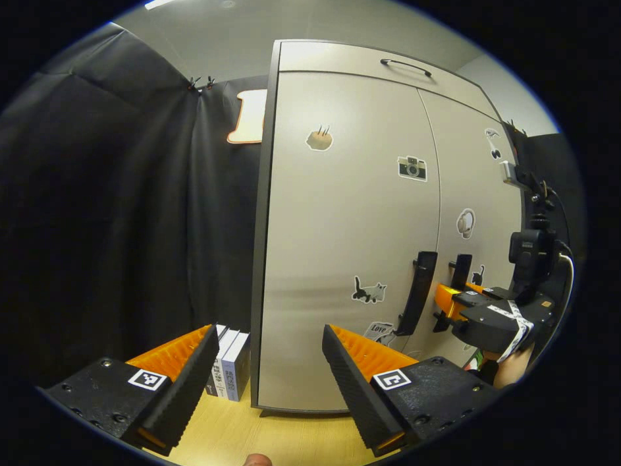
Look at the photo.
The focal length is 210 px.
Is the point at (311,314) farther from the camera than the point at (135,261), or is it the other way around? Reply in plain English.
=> The point at (135,261) is farther.
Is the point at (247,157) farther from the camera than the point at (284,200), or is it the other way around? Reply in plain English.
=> The point at (247,157) is farther.
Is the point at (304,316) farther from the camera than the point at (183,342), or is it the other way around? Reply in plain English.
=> The point at (304,316) is farther.
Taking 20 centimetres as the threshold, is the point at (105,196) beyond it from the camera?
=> Yes.
